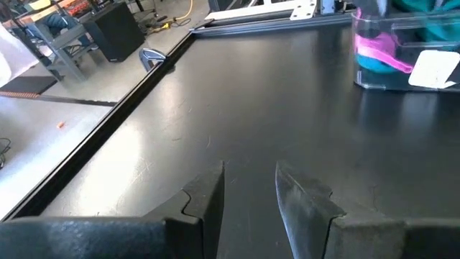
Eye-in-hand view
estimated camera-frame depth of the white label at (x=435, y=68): 11.2 in.
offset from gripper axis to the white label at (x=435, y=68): Right by 9.5 in, then up by 1.2 in.
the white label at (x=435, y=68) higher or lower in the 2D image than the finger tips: Higher.
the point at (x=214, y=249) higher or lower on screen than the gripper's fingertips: Lower.
